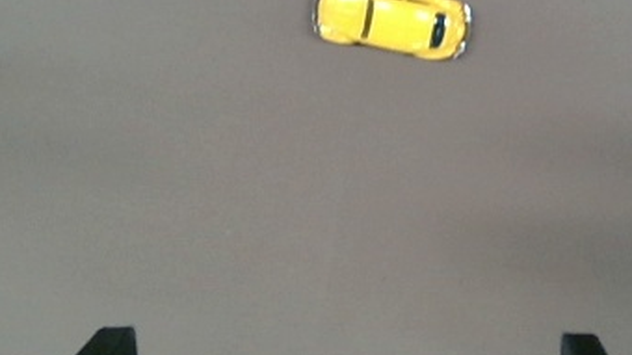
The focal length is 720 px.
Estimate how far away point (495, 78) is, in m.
0.540
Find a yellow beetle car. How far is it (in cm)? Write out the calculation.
Pixel: (357, 10)
Edge pixels: (314, 4), (466, 31)
Apparent size = √((466 − 314)² + (31 − 4)²) = 154 px
Real size ≈ 10.9 cm
Distance = focal length × real size ÷ apparent size = 720 × 10.9 ÷ 154 = 51.0 cm
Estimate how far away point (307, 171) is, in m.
0.559
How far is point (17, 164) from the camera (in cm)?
56.4
